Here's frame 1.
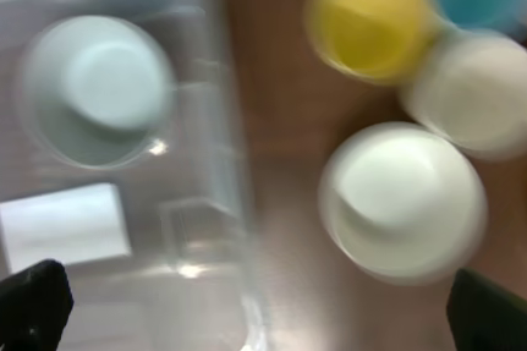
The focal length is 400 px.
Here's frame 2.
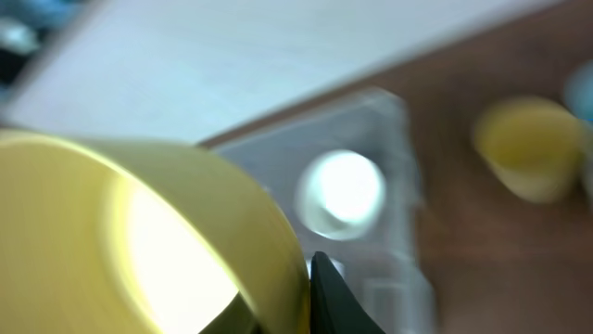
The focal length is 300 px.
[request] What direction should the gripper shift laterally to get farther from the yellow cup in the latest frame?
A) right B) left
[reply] B) left
